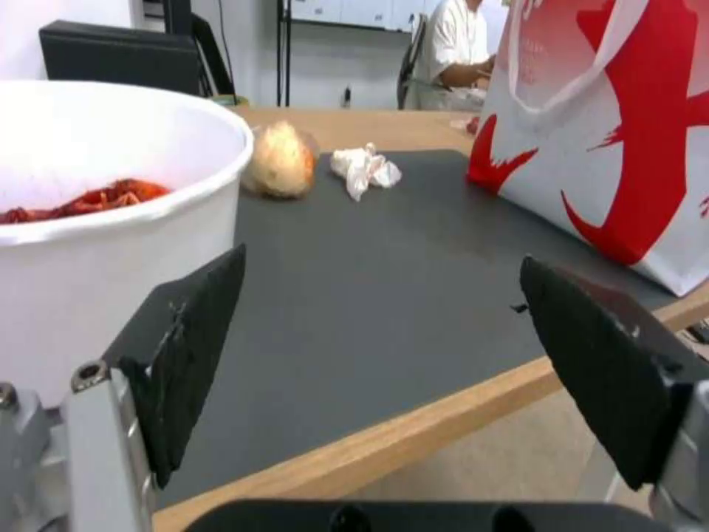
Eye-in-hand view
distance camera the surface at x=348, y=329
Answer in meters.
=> 0.274 meters
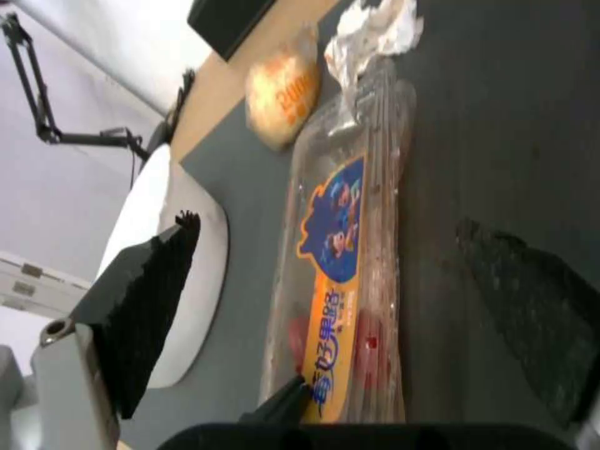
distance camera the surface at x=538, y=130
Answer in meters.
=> 0.161 meters
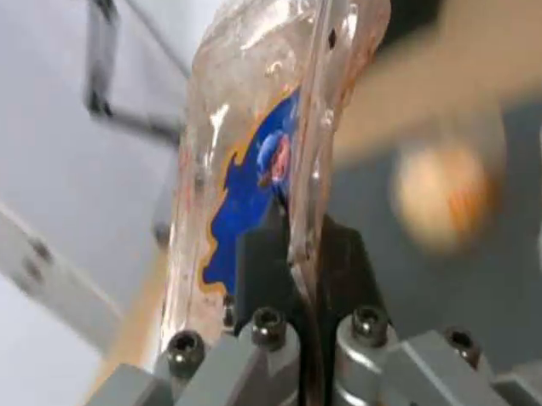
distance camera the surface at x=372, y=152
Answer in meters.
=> 0.582 meters
